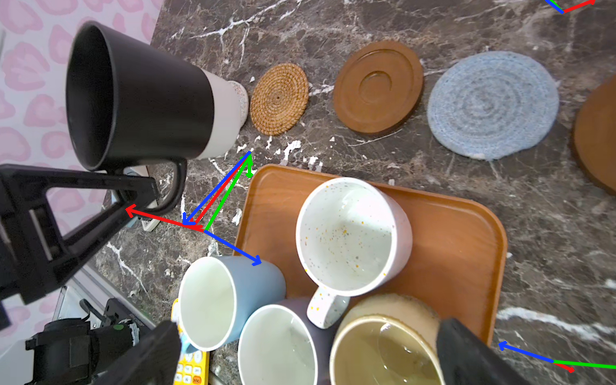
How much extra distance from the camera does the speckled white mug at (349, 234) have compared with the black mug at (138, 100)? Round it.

16 centimetres

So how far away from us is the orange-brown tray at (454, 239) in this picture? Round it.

27 centimetres

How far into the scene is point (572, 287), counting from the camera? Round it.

23 centimetres

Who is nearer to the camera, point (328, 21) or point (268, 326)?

point (268, 326)

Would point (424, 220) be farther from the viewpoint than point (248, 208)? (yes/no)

no

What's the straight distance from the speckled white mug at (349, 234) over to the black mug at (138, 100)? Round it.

24 centimetres

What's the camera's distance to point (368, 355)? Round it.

26 centimetres

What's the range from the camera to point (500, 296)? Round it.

25 centimetres

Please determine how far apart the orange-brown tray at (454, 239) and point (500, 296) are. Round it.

6 centimetres

